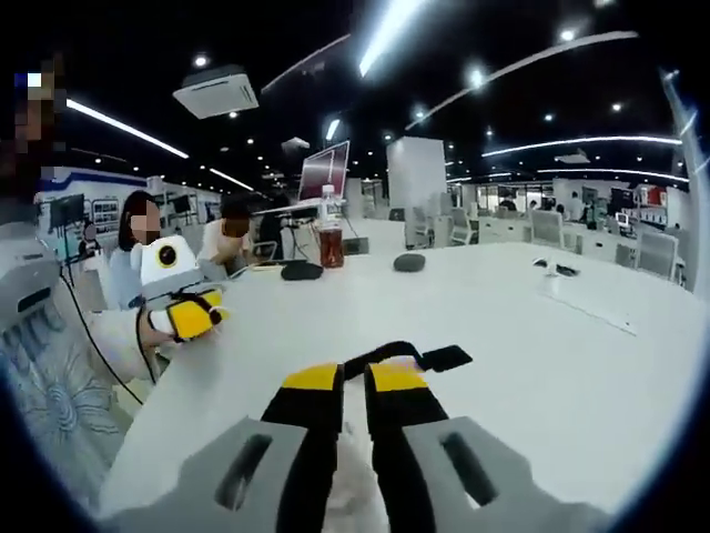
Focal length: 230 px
**Question:** Please determine whether pixel (396, 174) is closer to the camera than pixel (396, 243).
A: No
B: Yes
**Answer:** A

**Question:** Is pixel (386, 93) set back farther from the camera than pixel (337, 340)?
A: No
B: Yes
**Answer:** B

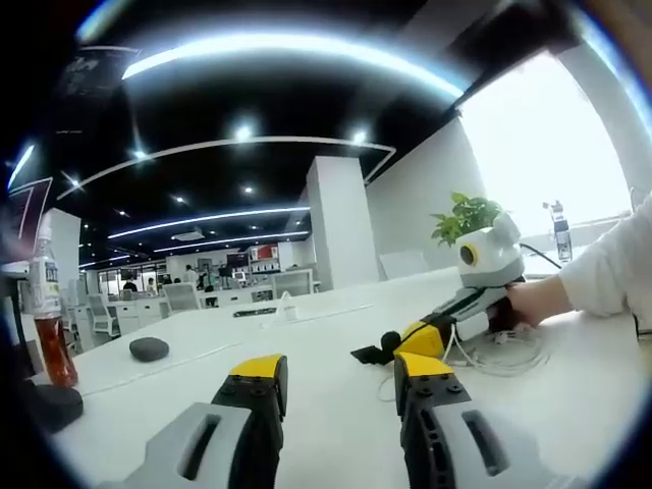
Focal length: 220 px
**Question:** Please determine whether pixel (388, 80) is closer to the camera than pixel (375, 389).
A: Yes
B: No
**Answer:** B

**Question:** Is pixel (432, 109) set back farther from the camera than pixel (258, 206)?
A: No
B: Yes
**Answer:** A

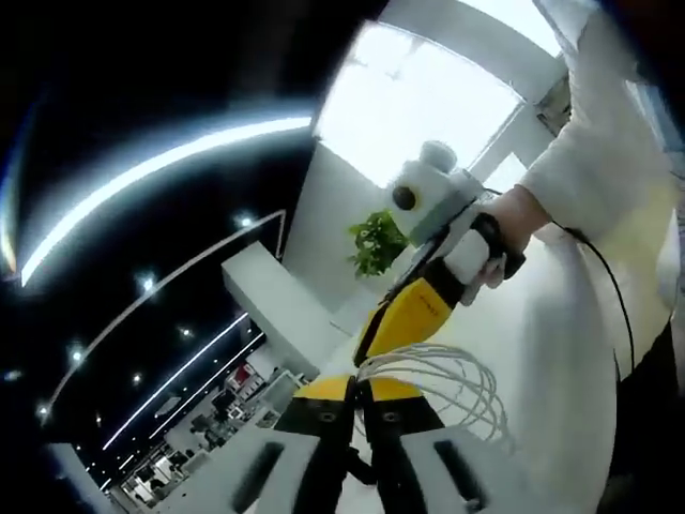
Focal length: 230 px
**Question:** Is pixel (275, 116) set back farther from the camera than pixel (226, 239)?
A: Yes
B: No
**Answer:** B

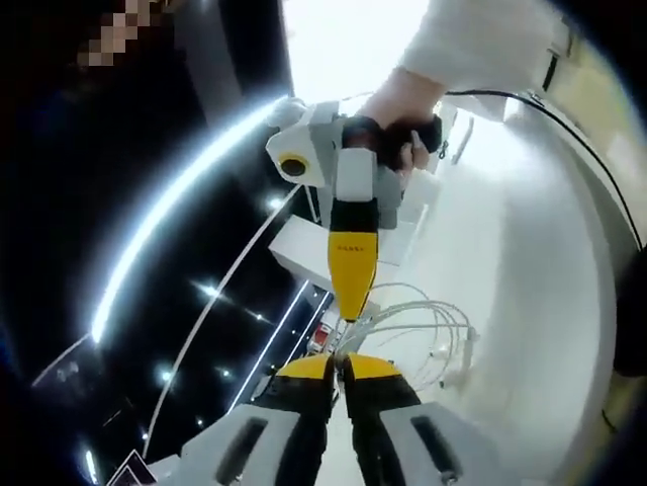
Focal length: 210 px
**Question:** Is pixel (388, 256) set back farther from the camera than pixel (372, 220)?
A: Yes
B: No
**Answer:** A

